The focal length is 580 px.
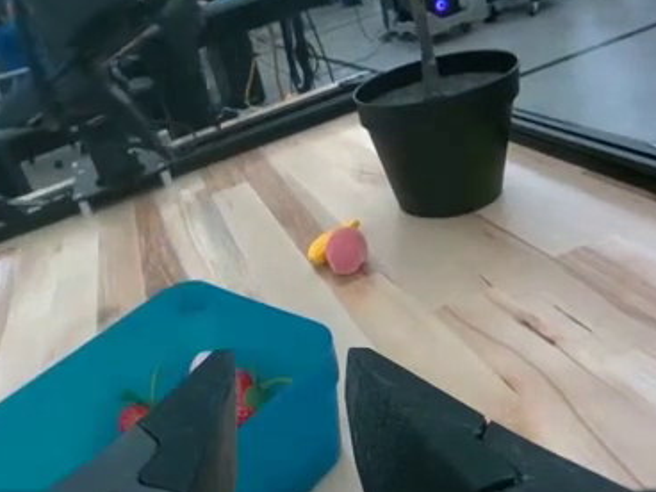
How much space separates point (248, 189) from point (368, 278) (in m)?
0.247

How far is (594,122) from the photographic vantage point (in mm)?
2671

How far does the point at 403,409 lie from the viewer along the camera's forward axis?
7.9 centimetres

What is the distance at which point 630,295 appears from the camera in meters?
0.349

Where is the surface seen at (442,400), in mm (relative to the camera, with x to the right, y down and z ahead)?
(16, 22, 84)

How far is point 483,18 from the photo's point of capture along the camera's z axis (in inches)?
168.68

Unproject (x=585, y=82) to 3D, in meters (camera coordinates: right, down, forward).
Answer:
(1.241, -0.796, 3.087)

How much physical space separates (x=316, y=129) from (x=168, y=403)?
0.693 meters

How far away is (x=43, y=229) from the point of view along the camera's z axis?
2.209ft

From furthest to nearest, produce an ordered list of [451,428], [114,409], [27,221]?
[27,221] > [114,409] > [451,428]

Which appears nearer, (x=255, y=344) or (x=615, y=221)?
(x=255, y=344)

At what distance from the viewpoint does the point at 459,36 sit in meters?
4.206

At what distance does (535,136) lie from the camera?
544 mm

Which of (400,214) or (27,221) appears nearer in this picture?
(400,214)

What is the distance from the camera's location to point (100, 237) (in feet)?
1.985

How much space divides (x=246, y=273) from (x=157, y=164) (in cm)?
31.2

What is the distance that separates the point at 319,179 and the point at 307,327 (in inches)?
13.55

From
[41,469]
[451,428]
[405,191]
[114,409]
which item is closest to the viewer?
[451,428]

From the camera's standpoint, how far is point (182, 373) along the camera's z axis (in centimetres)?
33.2

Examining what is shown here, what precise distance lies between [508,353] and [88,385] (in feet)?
0.746

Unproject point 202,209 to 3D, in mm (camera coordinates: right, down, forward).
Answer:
(-135, -39, 609)

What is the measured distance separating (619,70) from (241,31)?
257.8 centimetres
